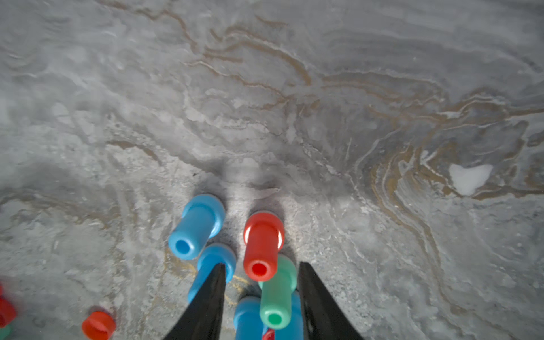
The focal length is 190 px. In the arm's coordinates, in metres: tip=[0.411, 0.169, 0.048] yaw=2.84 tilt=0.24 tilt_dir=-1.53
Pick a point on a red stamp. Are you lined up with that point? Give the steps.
Red stamp: at (261, 247)
Going straight down, the gripper lands at: (265, 272)
Gap right in the image ~ -0.002 m
Gap up in the image ~ 0.011 m
Image right, in the arm's axes = (cos(yaw), sin(yaw)) = (cos(2.84), sin(2.84)) = (-0.955, 0.297)
Image up, in the arm's axes = (-sin(yaw), cos(yaw)) = (-0.297, -0.955)
Move = gap right * image right + gap up * image up = -0.002 * (-0.955, 0.297) + 0.011 * (-0.297, -0.955) = (-0.001, -0.011) m
Target = tip + move = (0.411, 0.169) + (-0.001, -0.011) = (0.410, 0.158) m
Distance to move = sqrt((-0.001)**2 + (-0.011)**2) = 0.011 m
Lined up (within 0.02 m)? 0.011 < 0.02, so yes
